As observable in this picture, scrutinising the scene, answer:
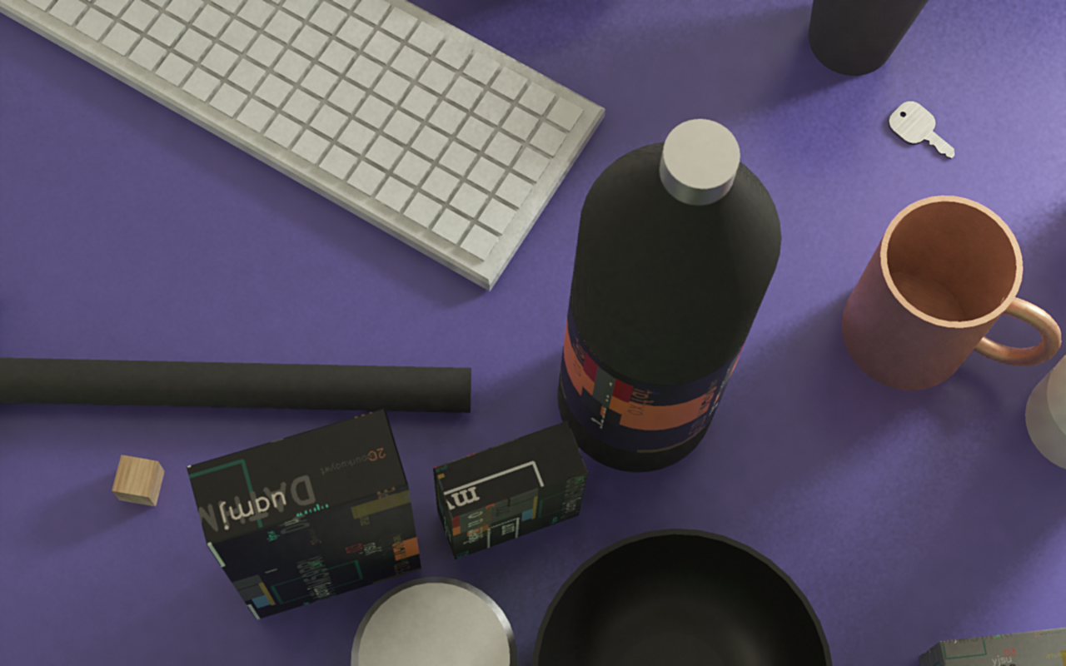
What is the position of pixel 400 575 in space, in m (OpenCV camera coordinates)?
(-0.071, 0.130, 0.934)

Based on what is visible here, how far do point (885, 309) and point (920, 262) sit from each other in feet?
0.295

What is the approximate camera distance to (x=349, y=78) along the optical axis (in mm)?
1017

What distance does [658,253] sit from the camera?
0.714 meters

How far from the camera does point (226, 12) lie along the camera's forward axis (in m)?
1.031

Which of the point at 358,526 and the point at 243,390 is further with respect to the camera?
the point at 243,390

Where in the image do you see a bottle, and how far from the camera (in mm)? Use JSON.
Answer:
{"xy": [664, 295], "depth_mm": 727}

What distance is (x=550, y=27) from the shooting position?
1050 millimetres

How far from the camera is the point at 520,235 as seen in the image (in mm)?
989

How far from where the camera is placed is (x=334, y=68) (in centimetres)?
101.7

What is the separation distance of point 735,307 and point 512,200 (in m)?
0.279

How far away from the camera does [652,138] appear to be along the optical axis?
3.367 ft

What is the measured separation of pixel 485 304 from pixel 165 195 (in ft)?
0.647

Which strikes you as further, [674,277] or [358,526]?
[358,526]

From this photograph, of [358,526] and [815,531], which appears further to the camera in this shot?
[815,531]

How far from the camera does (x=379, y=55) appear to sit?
3.350 ft

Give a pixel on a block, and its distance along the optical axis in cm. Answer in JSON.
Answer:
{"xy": [138, 480], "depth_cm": 92.7}

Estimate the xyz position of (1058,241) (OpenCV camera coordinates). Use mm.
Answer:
(306, -53, 1011)

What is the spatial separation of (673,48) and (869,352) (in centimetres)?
22.7
